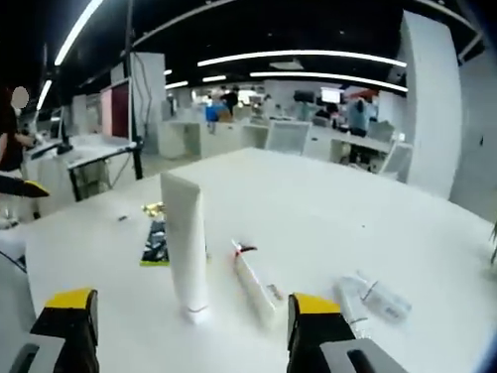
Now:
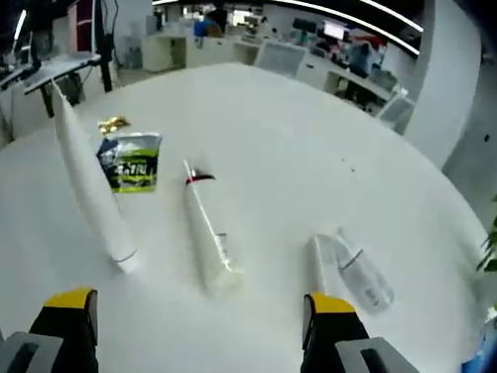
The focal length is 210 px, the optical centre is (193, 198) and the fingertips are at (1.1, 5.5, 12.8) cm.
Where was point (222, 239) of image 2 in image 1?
[272, 289]
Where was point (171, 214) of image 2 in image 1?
[228, 280]
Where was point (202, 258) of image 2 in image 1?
[258, 307]
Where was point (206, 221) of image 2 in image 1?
[255, 279]
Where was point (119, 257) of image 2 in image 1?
[197, 306]
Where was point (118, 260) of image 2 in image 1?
[193, 310]
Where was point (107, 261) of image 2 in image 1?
[177, 316]
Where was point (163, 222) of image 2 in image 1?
[220, 286]
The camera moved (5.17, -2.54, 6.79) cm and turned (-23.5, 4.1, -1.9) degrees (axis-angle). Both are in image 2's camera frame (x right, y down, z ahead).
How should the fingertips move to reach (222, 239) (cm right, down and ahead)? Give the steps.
Match in image 1: (272, 289)
Lens distortion: too large to triangulate
Estimated depth ≈ 19.1 cm
Right of the camera ≈ 2.7 cm
Down from the camera ≈ 3.9 cm
Offset = (right, down, depth) - fingertips = (2.7, 3.9, 19.1) - (1.1, 5.5, 12.8) = (1.6, -1.6, 6.3) cm
If I closed now, would that point be between the fingertips? no
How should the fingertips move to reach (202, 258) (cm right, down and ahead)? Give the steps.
Match in image 1: (258, 307)
Lens distortion: too large to triangulate
Estimated depth ≈ 20.0 cm
Right of the camera ≈ 0.9 cm
Down from the camera ≈ 5.9 cm
Offset = (right, down, depth) - fingertips = (0.9, 5.9, 20.0) - (1.1, 5.5, 12.8) = (-0.2, 0.4, 7.2) cm
If I closed now, would that point be between the fingertips? no
